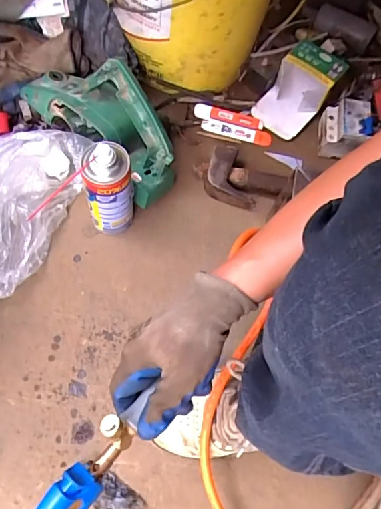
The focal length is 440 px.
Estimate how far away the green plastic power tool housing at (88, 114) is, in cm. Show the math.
Edges: (50, 71), (168, 190)
True size ≈ 25.6 cm
Size in pixels = √((168 - 50)² + (190 - 71)²) = 168 px
Distance from the camera = focal length · true size / size in pixels = 440 · 25.6 / 168 = 67.0 cm
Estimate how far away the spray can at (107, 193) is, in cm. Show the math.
Edges: (102, 141), (115, 233)
True size ≈ 13.1 cm
Size in pixels = √((115 - 102)² + (233 - 141)²) = 93 px
Distance from the camera = focal length · true size / size in pixels = 440 · 13.1 / 93 = 62.0 cm
